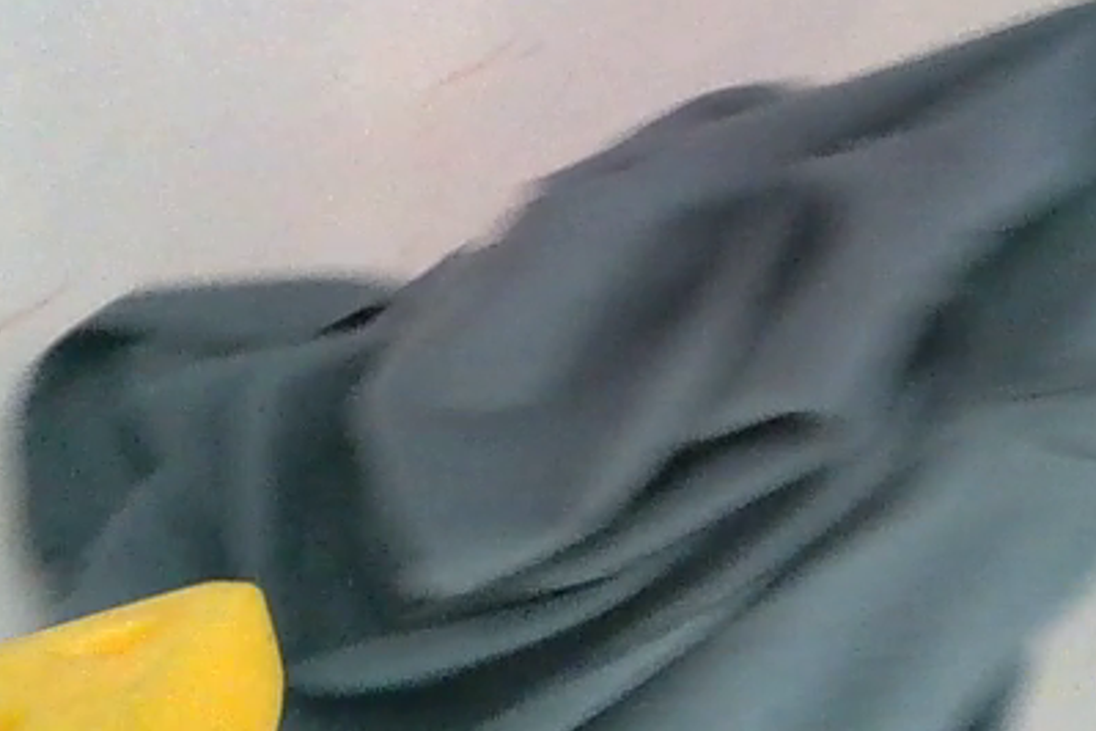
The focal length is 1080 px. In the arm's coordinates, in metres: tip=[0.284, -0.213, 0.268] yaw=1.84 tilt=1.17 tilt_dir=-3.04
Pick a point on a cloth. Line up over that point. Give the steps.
Cloth: at (657, 526)
Going straight down, the gripper lands: below the picture
Error right in the picture ≈ 0.033 m
Error up in the picture ≈ 0.060 m
Picture right, in the arm's axes = (cos(yaw), sin(yaw)) = (cos(1.84), sin(1.84)) = (-0.266, 0.964)
Picture up, in the arm's axes = (-sin(yaw), cos(yaw)) = (-0.964, -0.266)
Move = error right * picture right + error up * picture up = 0.033 * (-0.266, 0.964) + 0.060 * (-0.964, -0.266) = (-0.067, 0.016) m
New position = tip + move = (0.284, -0.213) + (-0.067, 0.016) = (0.217, -0.197) m
Distance to move = sqrt((-0.067)^2 + 0.016^2) = 0.069 m
Lined up before the move (within 0.02 m)? 0.069 >= 0.02, so no
